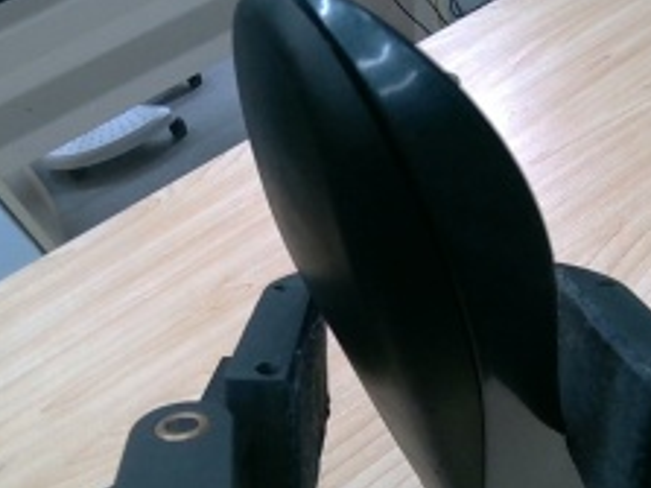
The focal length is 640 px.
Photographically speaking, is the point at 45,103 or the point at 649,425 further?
the point at 45,103

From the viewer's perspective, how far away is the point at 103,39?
4.658 ft

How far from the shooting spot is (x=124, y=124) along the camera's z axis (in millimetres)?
1936

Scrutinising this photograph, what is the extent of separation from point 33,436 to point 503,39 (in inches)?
19.76

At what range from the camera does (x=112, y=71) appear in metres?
1.46

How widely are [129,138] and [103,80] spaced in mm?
475

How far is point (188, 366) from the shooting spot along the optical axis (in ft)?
1.32

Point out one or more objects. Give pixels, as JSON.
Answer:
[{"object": "lid", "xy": [395, 226]}]

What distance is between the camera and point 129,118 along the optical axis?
195.6 centimetres

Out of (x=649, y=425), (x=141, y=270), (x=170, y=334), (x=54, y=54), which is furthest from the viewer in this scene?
(x=54, y=54)

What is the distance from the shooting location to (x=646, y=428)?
6.7 centimetres

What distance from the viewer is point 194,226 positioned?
0.52 meters

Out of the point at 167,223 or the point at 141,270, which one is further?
the point at 167,223

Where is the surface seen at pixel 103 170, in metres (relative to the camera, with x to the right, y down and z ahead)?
(-0.663, -0.216, 1.975)

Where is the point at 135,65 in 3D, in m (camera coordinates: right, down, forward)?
(-0.423, -0.397, 1.484)

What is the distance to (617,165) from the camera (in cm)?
41.2

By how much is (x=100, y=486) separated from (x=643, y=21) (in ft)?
1.79

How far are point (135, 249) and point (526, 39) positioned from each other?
389 mm
